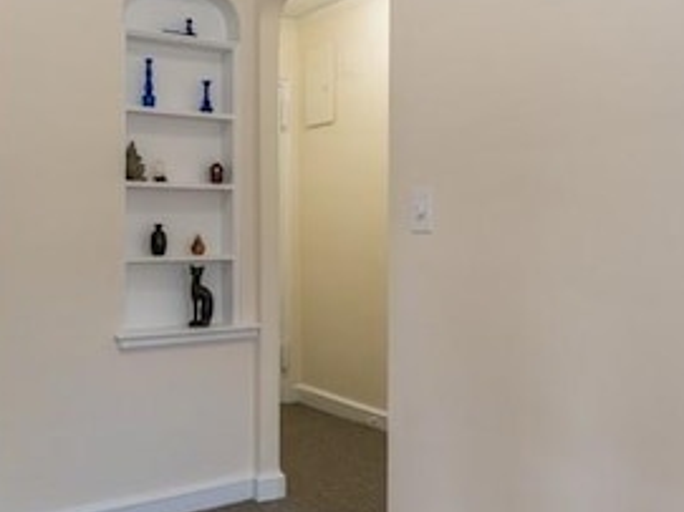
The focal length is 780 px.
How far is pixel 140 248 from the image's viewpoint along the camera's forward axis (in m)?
3.21

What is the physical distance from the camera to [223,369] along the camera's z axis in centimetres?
330

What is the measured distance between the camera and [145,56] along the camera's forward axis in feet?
10.4

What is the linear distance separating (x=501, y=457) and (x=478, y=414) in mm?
137

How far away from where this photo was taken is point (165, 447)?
3160 millimetres

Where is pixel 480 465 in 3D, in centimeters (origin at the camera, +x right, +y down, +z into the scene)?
(40, 62, 238)

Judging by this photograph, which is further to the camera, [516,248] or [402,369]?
[402,369]

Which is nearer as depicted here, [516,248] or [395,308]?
[516,248]

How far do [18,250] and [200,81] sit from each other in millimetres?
1100

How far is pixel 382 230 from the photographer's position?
182 inches

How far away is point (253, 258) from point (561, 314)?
1.55m

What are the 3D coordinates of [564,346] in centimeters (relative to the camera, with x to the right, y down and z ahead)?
(58, 24, 214)

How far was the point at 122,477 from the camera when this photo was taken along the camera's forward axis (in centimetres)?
305

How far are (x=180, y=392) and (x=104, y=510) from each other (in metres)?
0.53

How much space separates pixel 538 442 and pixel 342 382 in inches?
108

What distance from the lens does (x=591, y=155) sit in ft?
6.73

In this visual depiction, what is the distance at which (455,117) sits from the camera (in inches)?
95.2

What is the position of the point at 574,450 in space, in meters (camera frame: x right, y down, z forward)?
(0.60, 0.50, 2.13)

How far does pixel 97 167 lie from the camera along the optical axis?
2905 mm

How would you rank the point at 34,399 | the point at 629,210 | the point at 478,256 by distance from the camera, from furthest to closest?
the point at 34,399 → the point at 478,256 → the point at 629,210

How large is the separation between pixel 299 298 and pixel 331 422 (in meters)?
0.87

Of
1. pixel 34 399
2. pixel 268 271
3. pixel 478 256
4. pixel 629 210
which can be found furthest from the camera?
pixel 268 271

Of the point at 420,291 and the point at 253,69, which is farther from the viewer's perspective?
the point at 253,69
